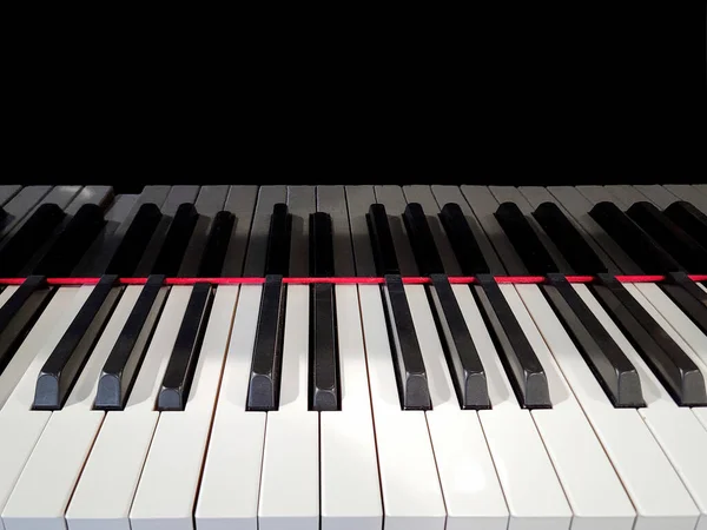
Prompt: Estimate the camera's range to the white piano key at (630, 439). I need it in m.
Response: about 0.454 meters

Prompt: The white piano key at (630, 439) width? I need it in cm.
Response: about 2.0 centimeters

